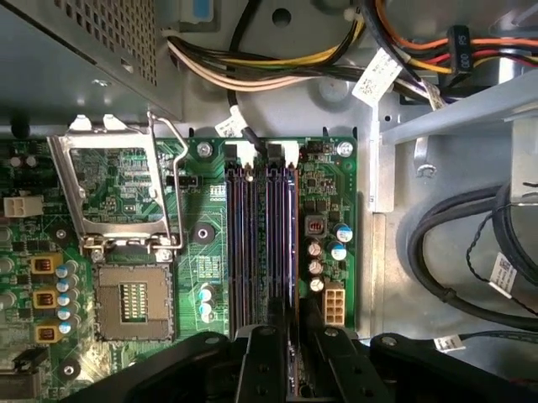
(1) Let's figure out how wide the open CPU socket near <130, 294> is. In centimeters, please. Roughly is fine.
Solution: The open CPU socket near <130, 294>: about 4 centimeters.
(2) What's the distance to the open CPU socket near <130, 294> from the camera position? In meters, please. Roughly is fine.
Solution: Its depth is about 0.18 meters.
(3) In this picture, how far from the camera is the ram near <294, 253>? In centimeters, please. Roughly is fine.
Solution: I'd say 16 centimeters.
